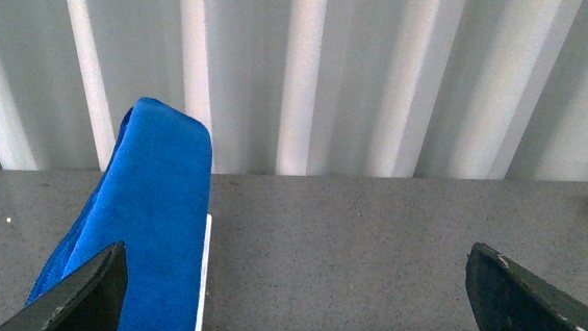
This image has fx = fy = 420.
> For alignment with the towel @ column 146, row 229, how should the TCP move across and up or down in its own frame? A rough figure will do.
In the end effector's frame, pointing the fingers straight at the towel @ column 146, row 229 calls for a shift of 9 cm left and 12 cm down.
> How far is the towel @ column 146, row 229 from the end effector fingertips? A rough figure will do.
Measured at the fingertips, my distance to the towel @ column 146, row 229 is 23 cm.
